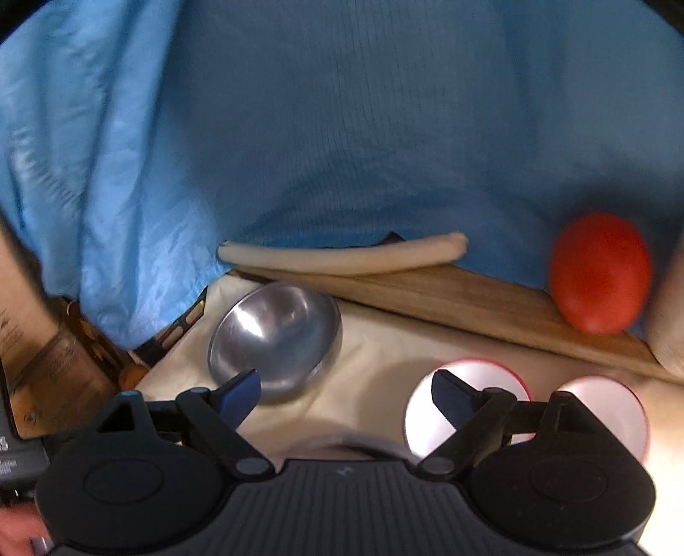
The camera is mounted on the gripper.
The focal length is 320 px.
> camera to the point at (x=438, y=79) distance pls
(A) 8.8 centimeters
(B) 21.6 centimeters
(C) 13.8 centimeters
C
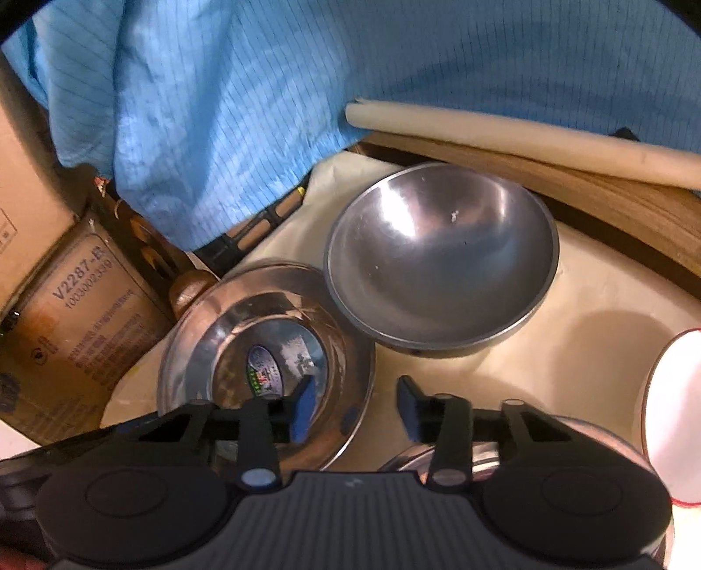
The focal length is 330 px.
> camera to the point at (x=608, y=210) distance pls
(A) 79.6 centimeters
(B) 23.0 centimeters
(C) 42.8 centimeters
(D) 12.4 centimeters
D
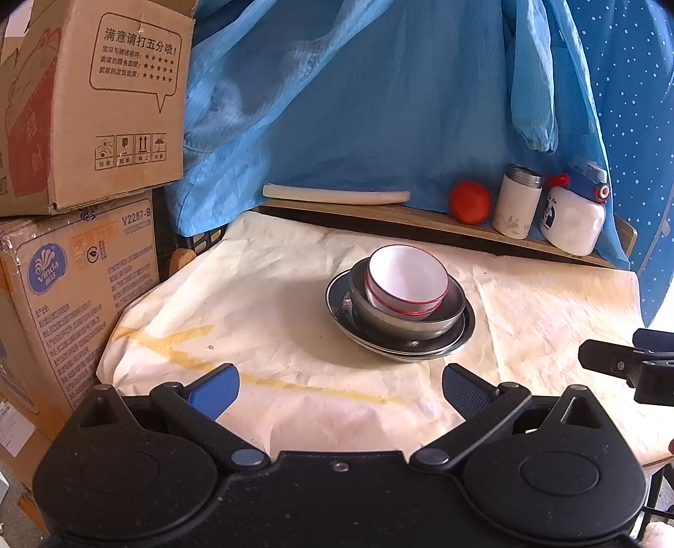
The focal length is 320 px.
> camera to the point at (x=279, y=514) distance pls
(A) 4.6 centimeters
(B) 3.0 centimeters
A
